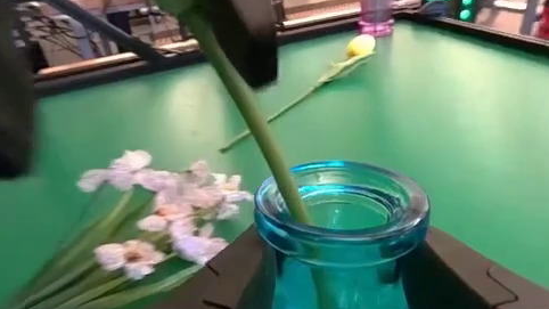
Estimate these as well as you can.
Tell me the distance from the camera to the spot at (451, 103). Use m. 0.418
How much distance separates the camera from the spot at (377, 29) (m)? 0.710
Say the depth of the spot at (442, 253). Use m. 0.076
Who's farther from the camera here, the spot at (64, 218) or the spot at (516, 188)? spot at (64, 218)
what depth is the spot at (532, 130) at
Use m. 0.342
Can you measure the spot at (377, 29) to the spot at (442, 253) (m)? 0.707
